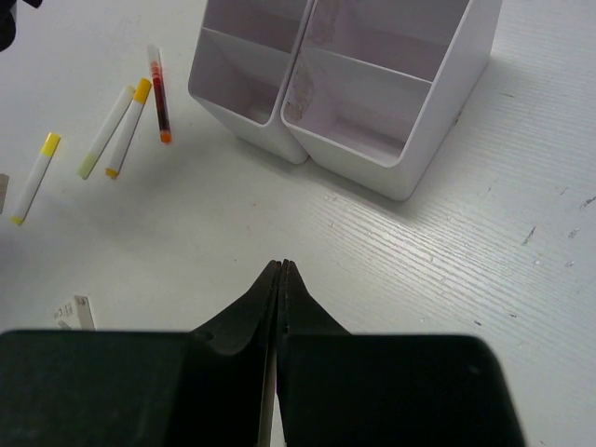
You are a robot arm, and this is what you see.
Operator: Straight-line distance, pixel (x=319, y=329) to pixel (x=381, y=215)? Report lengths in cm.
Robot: 21.7 centimetres
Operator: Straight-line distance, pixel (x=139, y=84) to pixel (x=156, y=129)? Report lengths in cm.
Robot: 6.9 centimetres
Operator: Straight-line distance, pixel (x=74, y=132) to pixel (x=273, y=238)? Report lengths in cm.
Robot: 32.9 centimetres
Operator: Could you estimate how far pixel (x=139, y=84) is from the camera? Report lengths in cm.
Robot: 42.5 centimetres
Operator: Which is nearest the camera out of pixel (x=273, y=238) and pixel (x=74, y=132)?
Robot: Pixel (x=273, y=238)
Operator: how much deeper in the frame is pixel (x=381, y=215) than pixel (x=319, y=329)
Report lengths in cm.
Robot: 20.6 centimetres
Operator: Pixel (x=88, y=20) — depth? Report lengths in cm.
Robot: 51.9 centimetres
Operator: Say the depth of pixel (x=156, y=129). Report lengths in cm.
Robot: 40.5 centimetres
